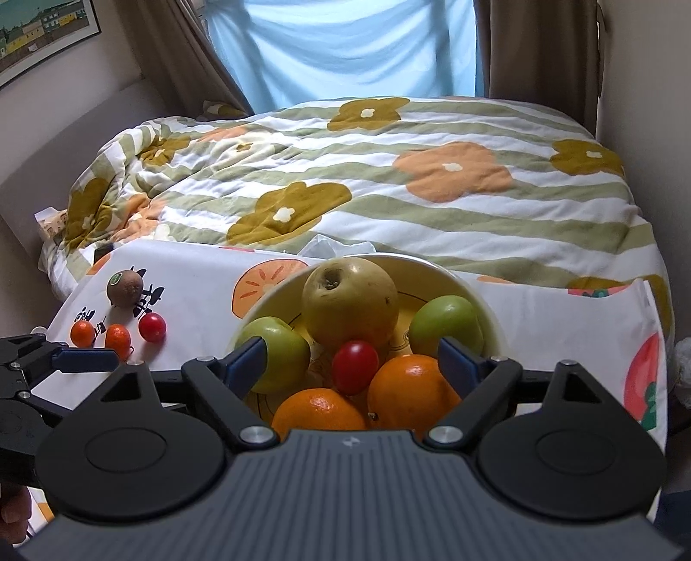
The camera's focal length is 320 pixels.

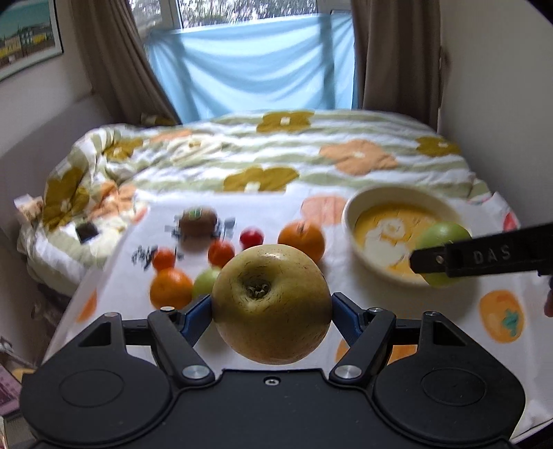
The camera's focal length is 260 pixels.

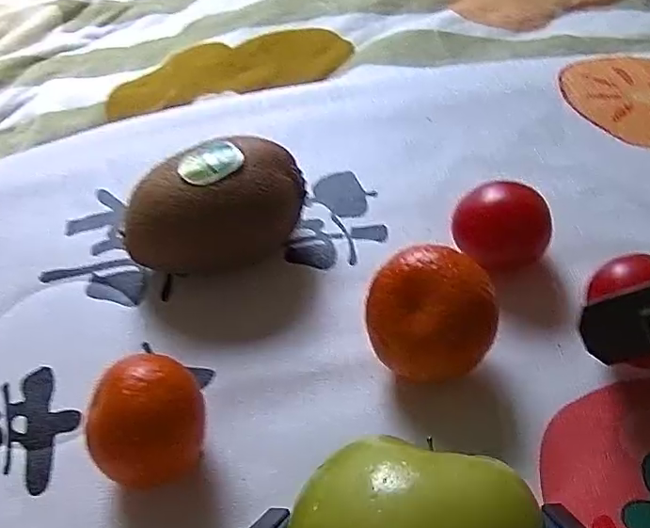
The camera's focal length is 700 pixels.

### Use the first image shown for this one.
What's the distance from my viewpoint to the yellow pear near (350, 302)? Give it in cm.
Close to 20.8 centimeters.

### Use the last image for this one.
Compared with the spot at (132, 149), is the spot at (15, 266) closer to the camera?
Yes

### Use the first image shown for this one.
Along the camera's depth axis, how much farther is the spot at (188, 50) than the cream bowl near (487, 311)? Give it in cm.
Approximately 105.5 centimeters.

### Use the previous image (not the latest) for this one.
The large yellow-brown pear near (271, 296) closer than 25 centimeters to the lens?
Yes

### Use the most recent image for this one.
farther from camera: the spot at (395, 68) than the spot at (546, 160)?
Yes

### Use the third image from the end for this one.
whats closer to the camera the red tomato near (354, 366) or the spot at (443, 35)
Looks like the red tomato near (354, 366).

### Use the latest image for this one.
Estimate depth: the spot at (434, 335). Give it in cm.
19.2 centimeters or so.

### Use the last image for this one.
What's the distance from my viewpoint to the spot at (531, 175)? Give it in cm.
The spot at (531, 175) sits about 27.3 centimeters away.

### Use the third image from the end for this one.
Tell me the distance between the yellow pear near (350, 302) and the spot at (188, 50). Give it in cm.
Just about 177.7 centimeters.

